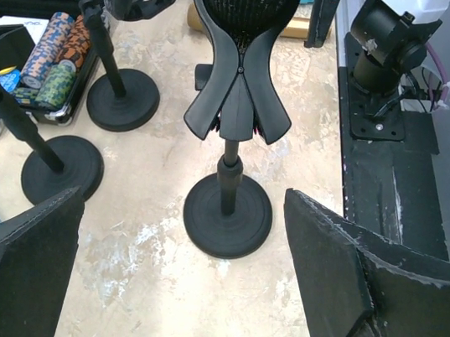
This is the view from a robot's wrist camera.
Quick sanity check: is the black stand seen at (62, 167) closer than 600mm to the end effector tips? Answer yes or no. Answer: yes
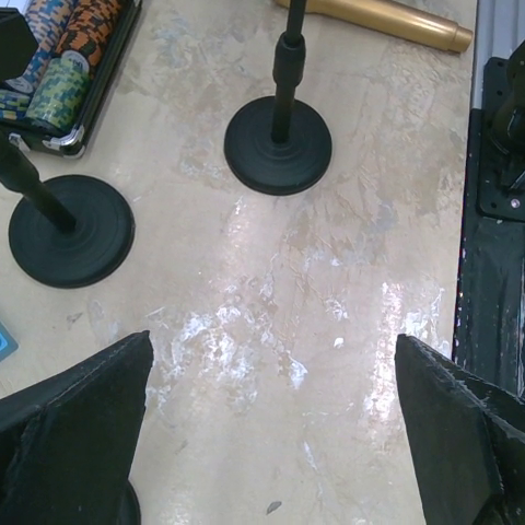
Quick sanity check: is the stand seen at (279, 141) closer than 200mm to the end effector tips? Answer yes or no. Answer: no
